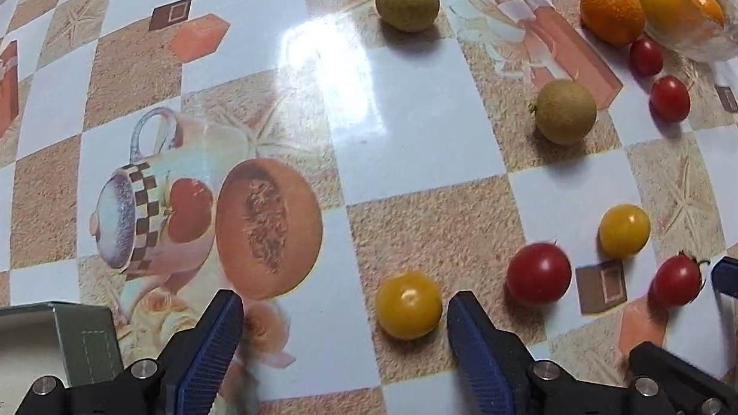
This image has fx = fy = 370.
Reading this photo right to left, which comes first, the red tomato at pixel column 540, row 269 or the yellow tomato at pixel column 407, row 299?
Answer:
the red tomato
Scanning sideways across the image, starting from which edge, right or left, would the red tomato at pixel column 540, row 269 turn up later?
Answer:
left
